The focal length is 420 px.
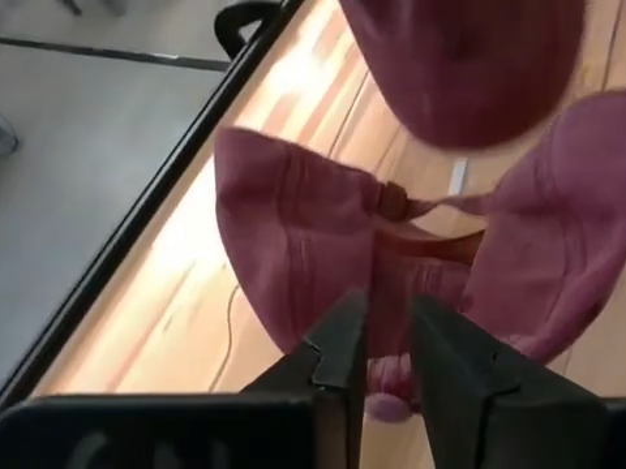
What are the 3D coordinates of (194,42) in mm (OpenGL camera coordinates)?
(-676, 1117, -2536)

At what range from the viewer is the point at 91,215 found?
6.890ft

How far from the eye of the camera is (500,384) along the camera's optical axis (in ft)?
0.190

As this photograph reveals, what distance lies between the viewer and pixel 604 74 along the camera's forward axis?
1.116 feet

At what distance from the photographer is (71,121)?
259.6 cm

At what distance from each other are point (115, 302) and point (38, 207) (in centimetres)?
221.2

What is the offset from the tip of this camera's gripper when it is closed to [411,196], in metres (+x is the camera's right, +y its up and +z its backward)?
(0.065, 0.054, -0.255)

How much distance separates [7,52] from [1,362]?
2685 millimetres

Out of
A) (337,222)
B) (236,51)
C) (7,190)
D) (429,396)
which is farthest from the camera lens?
(7,190)

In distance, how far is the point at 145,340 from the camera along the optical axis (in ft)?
1.334

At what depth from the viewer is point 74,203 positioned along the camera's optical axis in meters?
2.199

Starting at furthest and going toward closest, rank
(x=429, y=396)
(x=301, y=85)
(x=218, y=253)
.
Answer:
(x=301, y=85), (x=218, y=253), (x=429, y=396)

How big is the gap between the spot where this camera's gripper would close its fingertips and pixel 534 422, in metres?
0.062

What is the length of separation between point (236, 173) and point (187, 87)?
7.747 ft

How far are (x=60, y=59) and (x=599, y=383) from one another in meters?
3.654

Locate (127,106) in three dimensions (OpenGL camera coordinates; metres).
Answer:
(-1.025, 0.715, -2.465)

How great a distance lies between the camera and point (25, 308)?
196.2 centimetres

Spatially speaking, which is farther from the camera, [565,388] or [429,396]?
[429,396]

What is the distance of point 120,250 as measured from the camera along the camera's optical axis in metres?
0.476

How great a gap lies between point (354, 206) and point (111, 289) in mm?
342

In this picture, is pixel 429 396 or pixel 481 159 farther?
pixel 481 159

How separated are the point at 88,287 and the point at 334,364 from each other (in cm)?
46.2

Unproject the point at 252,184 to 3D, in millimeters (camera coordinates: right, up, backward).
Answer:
(-27, 23, -195)

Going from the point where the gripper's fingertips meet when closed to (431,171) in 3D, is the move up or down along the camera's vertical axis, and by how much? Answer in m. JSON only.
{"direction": "up", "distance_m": 0.076}

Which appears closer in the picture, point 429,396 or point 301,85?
point 429,396

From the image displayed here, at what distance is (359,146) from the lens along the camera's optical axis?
41.8 cm

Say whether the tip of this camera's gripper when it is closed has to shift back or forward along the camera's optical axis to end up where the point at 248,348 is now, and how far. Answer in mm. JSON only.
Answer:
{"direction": "forward", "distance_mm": 249}
